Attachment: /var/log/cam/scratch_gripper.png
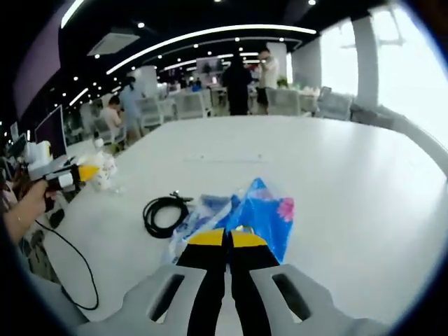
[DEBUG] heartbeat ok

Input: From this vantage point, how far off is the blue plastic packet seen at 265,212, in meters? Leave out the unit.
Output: 0.15
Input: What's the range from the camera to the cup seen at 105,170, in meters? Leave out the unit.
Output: 0.33
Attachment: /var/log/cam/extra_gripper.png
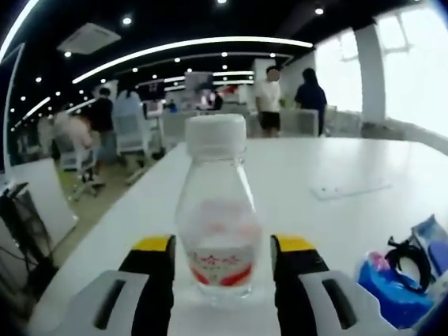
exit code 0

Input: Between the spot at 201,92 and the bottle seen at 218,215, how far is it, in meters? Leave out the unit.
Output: 3.15
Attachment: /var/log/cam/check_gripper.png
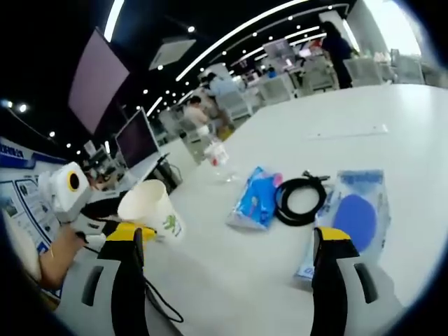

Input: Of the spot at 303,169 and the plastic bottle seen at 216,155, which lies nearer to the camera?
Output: spot at 303,169
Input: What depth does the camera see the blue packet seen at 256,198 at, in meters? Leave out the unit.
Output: 0.28
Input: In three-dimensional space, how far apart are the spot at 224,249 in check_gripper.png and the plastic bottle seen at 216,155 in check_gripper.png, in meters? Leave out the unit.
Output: 0.24
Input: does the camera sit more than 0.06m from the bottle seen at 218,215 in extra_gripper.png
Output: Yep
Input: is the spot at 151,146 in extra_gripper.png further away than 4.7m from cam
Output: Nope
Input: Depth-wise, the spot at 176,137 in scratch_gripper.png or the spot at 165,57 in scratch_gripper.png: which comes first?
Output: spot at 176,137 in scratch_gripper.png
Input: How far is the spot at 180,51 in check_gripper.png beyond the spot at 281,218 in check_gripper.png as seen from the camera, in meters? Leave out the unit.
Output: 2.25
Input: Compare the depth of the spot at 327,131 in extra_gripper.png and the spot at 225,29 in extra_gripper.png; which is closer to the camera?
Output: spot at 327,131 in extra_gripper.png
